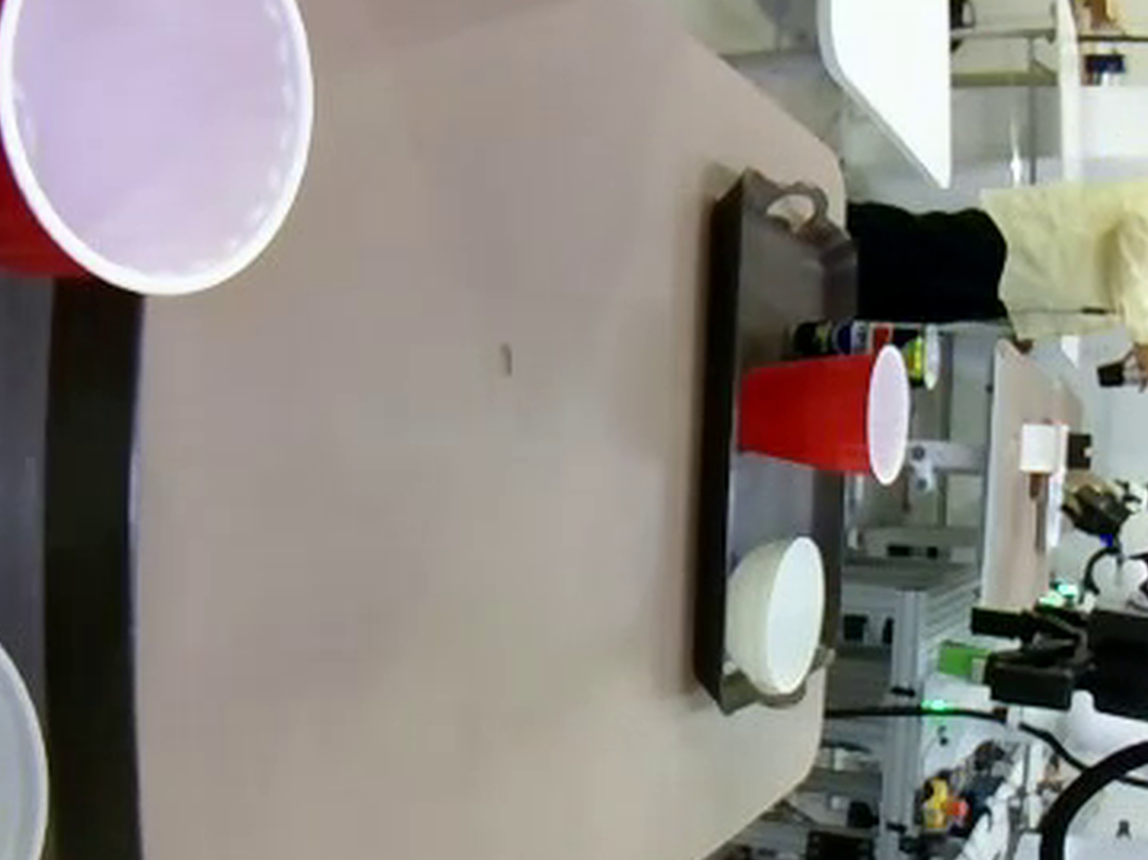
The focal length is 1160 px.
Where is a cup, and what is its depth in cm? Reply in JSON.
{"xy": [833, 410], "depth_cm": 79.5}
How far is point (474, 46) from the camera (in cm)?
51.5
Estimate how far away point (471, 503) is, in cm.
55.4
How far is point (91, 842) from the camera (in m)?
0.340
